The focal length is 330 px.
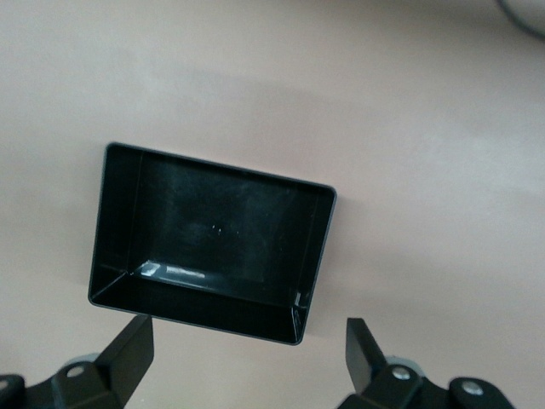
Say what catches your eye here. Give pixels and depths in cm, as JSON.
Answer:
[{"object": "box", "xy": [317, 247], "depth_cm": 50.9}]

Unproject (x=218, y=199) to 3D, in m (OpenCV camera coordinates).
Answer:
(-0.093, -0.010, 0.547)

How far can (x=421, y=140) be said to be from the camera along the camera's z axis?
53.0cm

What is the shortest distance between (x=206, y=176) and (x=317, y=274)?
0.236 m

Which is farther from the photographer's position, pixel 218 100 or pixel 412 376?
pixel 218 100

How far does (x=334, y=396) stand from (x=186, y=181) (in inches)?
18.53

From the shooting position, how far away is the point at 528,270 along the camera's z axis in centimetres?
56.1

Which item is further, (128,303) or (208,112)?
(208,112)

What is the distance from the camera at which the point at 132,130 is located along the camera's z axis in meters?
0.532

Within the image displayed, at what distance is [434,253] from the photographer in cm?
55.8

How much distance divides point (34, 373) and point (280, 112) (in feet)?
2.121

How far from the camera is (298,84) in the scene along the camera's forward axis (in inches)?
20.41

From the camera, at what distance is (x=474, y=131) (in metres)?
0.526

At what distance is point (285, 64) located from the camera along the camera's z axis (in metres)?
0.514

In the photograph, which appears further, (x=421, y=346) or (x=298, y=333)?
(x=421, y=346)

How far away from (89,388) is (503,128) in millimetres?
628

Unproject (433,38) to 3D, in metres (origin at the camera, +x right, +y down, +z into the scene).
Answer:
(0.246, -0.258, 0.505)

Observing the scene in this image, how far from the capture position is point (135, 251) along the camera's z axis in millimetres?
562
